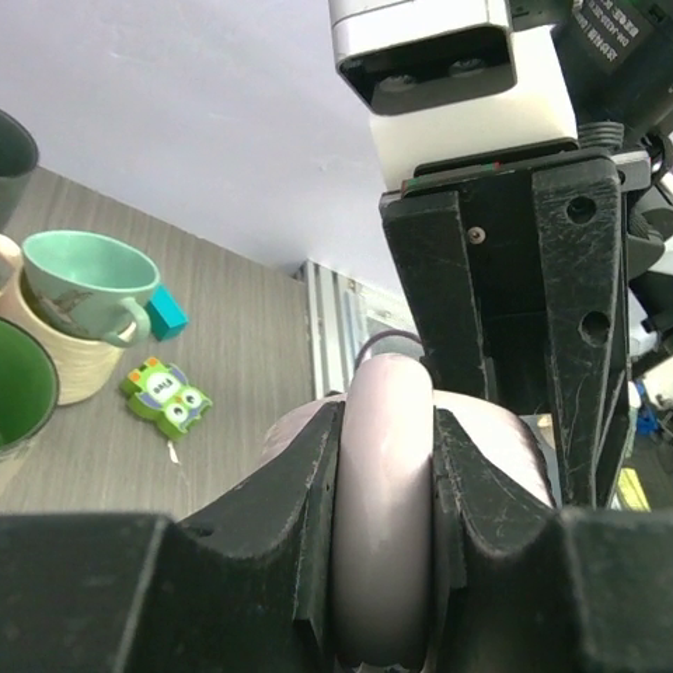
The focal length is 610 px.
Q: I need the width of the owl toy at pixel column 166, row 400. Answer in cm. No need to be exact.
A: 7 cm
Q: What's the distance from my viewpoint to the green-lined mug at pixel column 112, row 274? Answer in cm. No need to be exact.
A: 47 cm
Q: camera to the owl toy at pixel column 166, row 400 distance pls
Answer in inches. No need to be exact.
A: 21 in
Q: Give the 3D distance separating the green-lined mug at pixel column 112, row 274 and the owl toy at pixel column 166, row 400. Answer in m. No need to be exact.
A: 0.12 m
